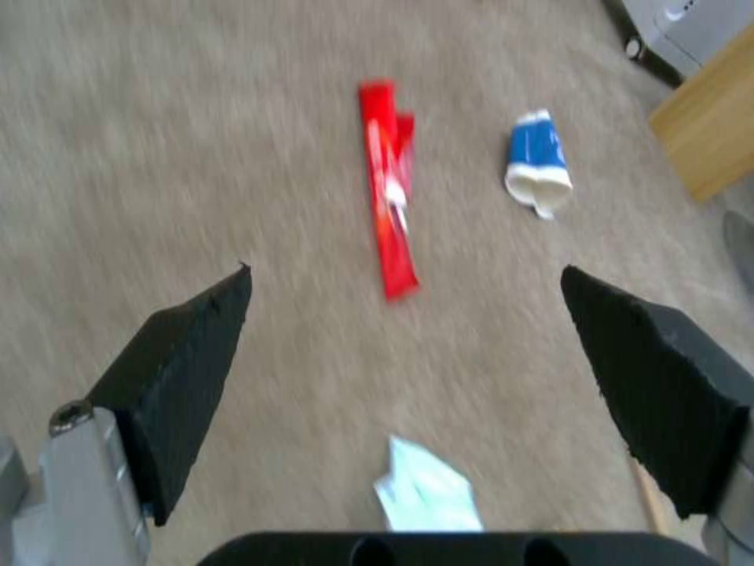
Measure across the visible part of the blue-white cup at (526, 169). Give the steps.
True size: about 9.1 cm
Opposite edges: (504, 175), (564, 159)
Size in pixels = sqrt((564 - 504)^2 + (175 - 159)^2) = 62 px
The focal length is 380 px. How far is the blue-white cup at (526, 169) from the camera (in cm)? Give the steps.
Distance = focal length * true size / size in pixels = 380 * 9.1 / 62 = 55.8 cm
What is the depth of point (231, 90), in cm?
39.6
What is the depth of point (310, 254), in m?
0.38
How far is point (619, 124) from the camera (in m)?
0.92
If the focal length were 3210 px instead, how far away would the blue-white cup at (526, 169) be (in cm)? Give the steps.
Distance = focal length * true size / size in pixels = 3210 * 9.1 / 62 = 471.1 cm
